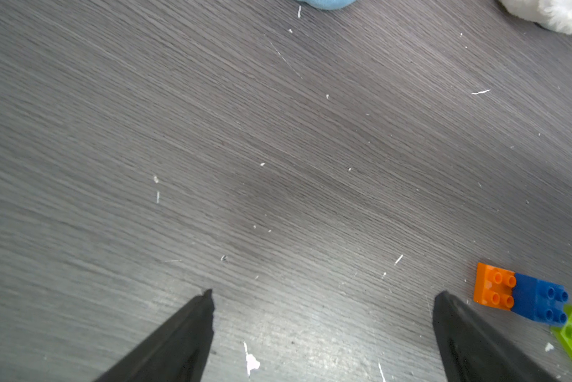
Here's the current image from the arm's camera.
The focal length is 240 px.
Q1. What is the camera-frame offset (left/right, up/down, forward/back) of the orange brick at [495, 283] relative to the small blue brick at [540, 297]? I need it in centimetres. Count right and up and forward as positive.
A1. [-3.1, +0.8, +0.8]

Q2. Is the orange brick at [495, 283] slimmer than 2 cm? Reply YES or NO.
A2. NO

